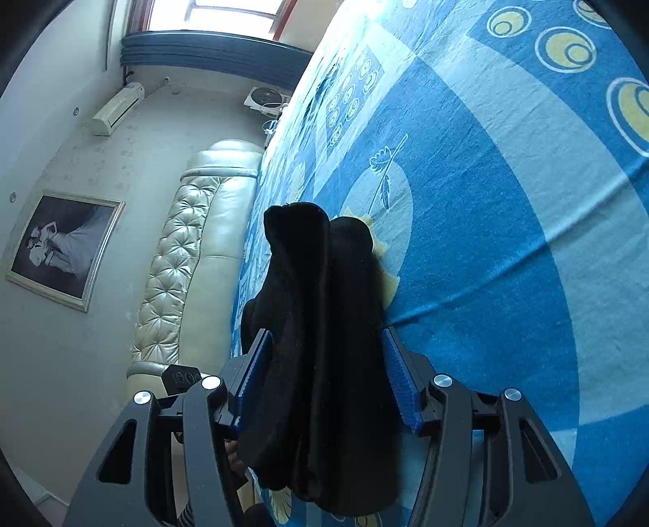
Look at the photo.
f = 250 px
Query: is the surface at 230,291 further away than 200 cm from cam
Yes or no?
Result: no
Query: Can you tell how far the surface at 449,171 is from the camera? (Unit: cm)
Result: 9.7 cm
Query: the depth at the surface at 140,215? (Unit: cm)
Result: 136.5 cm
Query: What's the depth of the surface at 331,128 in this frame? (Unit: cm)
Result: 28.8 cm
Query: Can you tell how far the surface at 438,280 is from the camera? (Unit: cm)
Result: 9.6 cm
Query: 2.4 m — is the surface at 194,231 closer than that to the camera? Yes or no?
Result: yes
